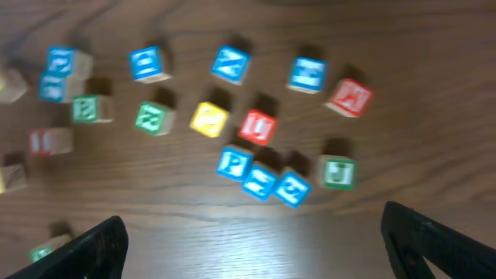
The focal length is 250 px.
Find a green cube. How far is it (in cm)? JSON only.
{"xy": [153, 122], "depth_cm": 27.6}
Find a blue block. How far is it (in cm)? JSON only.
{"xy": [235, 162], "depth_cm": 26.8}
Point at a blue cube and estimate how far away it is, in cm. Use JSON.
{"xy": [308, 70], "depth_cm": 25.3}
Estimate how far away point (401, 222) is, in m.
0.083
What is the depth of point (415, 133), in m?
0.275
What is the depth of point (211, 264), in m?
0.313
